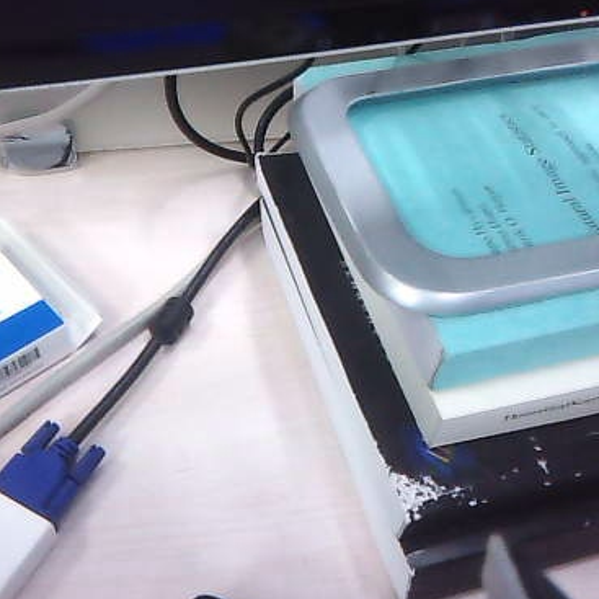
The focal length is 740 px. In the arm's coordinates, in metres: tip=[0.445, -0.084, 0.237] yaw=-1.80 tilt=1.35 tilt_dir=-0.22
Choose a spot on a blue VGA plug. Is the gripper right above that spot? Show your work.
Blue VGA plug: pixel (43, 470)
Spot straight below the gripper: below the picture
Offset right in the picture ≈ -0.089 m
Offset up in the picture ≈ 0.122 m
Picture right, in the arm's axes = (cos(yaw), sin(yaw)) = (cos(-1.80), sin(-1.80)) = (-0.227, -0.974)
Picture up, in the arm's axes = (-sin(yaw), cos(yaw)) = (0.974, -0.227)
Move = offset right × picture right + offset up × picture up = -0.089 × (-0.227, -0.974) + 0.122 × (0.974, -0.227) = (0.139, 0.059) m
Target = tip + move = (0.445, -0.084) + (0.139, 0.059) = (0.584, -0.025) m
Distance to move = √(0.139² + 0.059²) = 0.151 m
Lined up (within 0.02 m)? 0.151 ≥ 0.02, so no
